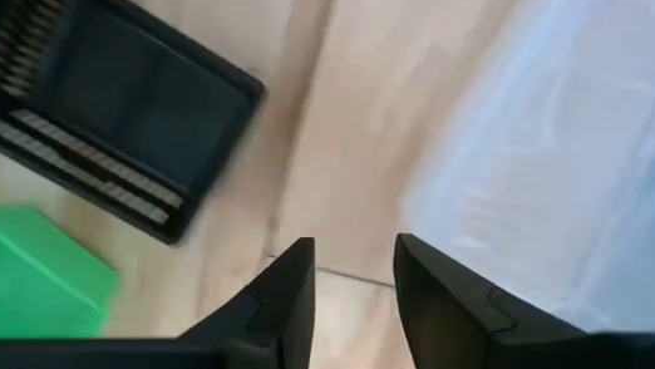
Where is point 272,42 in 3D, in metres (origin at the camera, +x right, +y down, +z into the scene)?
(-0.037, -0.096, 0.273)

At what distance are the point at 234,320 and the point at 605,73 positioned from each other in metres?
0.261

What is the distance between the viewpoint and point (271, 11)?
26.9 cm

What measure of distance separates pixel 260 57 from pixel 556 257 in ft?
0.773

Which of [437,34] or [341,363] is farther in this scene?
[341,363]

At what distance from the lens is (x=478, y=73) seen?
23.5 centimetres

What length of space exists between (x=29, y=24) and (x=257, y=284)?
0.272 metres

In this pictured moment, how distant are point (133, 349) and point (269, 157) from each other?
10.42 inches

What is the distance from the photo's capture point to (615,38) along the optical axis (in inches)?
9.14

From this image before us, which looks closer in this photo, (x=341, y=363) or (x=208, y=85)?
(x=208, y=85)

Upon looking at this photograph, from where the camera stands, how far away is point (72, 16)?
0.264 m

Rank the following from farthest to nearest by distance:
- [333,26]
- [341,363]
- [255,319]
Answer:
1. [341,363]
2. [333,26]
3. [255,319]

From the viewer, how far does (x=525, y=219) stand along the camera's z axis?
259 mm

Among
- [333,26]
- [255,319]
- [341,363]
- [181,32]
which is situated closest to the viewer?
[255,319]

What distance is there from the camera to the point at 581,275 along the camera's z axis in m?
0.272

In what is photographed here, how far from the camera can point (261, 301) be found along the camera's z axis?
0.067 meters

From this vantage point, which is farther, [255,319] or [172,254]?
[172,254]

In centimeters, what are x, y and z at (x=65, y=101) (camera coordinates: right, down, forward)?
(-18.5, -5.9, 27.9)

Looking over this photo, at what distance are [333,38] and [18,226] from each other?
0.791 feet

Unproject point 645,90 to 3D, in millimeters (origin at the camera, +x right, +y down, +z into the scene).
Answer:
(184, -54, 240)

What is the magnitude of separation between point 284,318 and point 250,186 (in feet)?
0.799

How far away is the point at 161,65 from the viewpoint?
274 millimetres

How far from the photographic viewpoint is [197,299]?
1.059 feet
